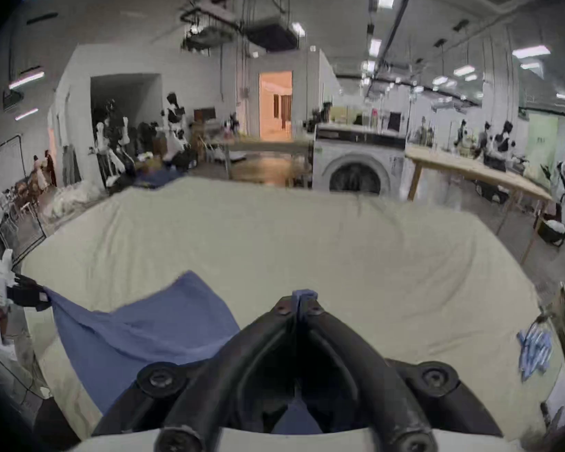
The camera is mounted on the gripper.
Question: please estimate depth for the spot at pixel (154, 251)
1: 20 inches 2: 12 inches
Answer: 1

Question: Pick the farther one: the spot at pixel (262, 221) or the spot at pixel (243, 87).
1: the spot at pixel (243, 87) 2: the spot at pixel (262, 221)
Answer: 1

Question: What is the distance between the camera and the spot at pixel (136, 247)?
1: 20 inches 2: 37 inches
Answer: 1

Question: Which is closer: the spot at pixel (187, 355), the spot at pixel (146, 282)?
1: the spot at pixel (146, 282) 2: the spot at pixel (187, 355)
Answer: 2

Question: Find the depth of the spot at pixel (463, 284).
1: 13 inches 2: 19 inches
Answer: 1

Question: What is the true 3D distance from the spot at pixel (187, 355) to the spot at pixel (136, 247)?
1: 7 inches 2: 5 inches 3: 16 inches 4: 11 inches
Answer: 3

